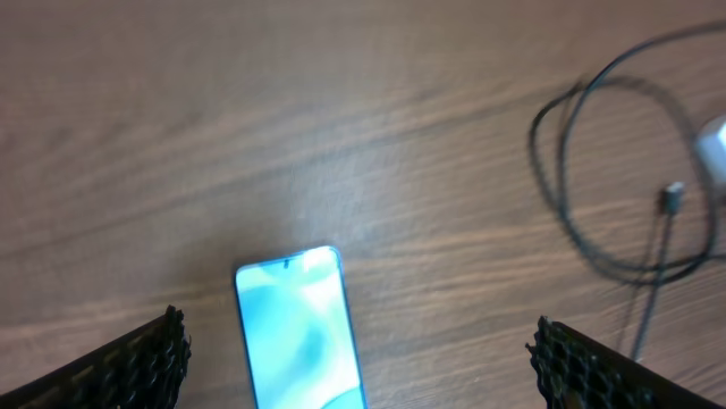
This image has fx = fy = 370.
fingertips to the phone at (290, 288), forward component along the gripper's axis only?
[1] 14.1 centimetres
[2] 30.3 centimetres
[1]
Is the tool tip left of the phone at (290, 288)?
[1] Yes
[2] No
[2]
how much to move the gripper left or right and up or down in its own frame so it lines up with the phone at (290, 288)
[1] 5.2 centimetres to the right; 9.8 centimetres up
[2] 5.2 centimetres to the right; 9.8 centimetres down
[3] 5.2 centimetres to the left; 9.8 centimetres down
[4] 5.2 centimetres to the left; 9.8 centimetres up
[3]
